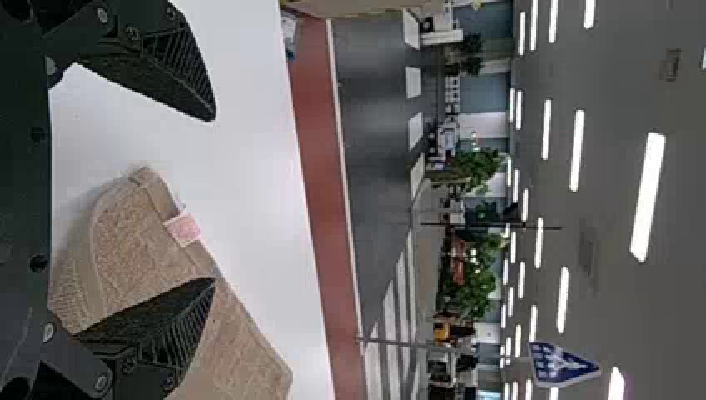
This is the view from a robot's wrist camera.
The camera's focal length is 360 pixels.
Compare the depth of pixel (174, 112) and pixel (630, 239). Which is farther?
Answer:
It's pixel (630, 239).
Compare the depth of pixel (393, 220) and pixel (310, 310). Which is farther?
Answer:
It's pixel (393, 220).
Compare the depth of pixel (350, 139) and pixel (588, 262). Which is farther?
Answer:
It's pixel (588, 262).
How far is pixel (310, 310) from pixel (174, 112)? Give it in m. Round it.
Answer:
roughly 0.3 meters
Find the depth of pixel (490, 80). Give it in m. Round it.
Answer:
The camera is 12.9 meters from pixel (490, 80).
